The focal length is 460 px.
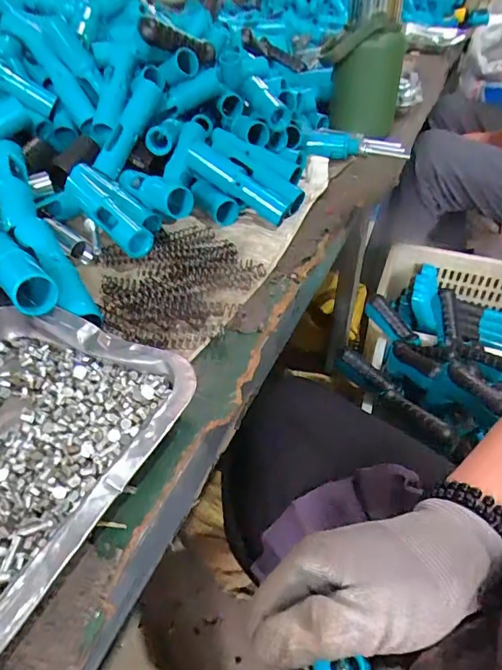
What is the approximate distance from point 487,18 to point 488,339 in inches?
52.91

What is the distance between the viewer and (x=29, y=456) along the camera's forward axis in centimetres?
26.9

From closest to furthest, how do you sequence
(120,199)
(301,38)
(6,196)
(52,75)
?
(6,196)
(120,199)
(52,75)
(301,38)

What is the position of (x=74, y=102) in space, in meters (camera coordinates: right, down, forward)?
(-0.212, -0.279, 0.551)

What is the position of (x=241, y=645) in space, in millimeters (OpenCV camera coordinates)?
(-15, 477, 704)

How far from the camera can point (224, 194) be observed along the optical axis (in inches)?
18.87

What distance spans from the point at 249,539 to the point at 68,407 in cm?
27.0

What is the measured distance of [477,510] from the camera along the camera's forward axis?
0.249 metres

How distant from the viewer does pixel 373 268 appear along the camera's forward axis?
118.1cm

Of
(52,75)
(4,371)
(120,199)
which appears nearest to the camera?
(4,371)

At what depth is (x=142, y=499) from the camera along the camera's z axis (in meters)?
0.263

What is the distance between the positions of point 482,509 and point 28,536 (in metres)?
0.240

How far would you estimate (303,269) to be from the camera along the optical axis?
1.455ft

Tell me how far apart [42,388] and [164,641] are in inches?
23.07

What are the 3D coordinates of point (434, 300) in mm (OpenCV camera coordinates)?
(310, -58, 775)

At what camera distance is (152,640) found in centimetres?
70.3

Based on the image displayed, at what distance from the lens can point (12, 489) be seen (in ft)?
0.841

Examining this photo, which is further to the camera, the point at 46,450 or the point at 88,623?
the point at 46,450

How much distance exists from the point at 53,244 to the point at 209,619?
63.8cm

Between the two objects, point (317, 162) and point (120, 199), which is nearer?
point (120, 199)

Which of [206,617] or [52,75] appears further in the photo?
[206,617]

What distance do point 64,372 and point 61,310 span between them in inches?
1.89

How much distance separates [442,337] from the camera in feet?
2.430
